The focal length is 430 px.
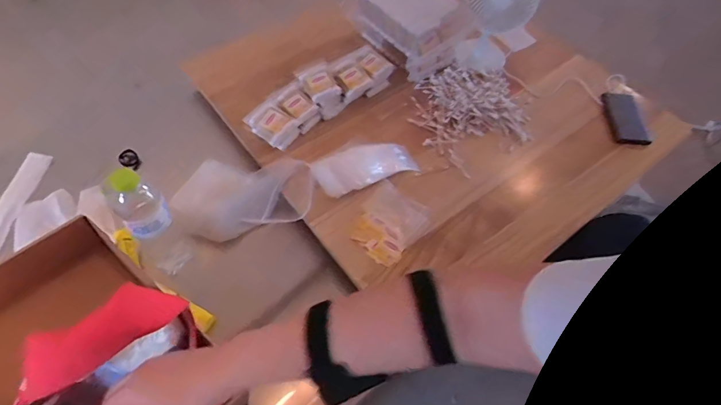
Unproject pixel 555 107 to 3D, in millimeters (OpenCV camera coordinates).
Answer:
(420, -204, 929)

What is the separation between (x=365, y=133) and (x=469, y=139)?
20.5 cm

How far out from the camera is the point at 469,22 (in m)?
0.885

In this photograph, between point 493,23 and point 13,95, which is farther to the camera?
point 13,95

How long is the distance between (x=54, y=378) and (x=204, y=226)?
0.366 m

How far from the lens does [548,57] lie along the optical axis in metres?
1.041

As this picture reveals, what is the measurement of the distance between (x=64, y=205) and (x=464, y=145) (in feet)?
2.425

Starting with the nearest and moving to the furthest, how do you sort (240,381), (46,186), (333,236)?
(240,381) < (333,236) < (46,186)

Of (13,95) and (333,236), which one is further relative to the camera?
(13,95)

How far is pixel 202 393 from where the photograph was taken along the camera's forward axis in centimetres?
38.5

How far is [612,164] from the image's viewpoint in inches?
33.60

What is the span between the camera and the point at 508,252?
0.762 metres

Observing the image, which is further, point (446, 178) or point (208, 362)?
point (446, 178)

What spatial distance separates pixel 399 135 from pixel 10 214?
27.80 inches

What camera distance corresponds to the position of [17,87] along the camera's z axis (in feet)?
4.202

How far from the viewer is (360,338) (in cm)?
38.6

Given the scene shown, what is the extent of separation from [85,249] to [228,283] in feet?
0.742

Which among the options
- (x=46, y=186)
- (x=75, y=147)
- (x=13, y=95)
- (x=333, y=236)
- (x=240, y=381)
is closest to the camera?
(x=240, y=381)

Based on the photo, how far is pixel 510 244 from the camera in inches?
30.29

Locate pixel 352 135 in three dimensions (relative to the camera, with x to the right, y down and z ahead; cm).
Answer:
(-1.6, -13.4, 86.7)

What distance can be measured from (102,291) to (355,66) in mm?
597

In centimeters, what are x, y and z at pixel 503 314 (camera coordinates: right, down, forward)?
(24.5, 19.2, 74.3)

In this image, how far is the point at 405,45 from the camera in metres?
0.865
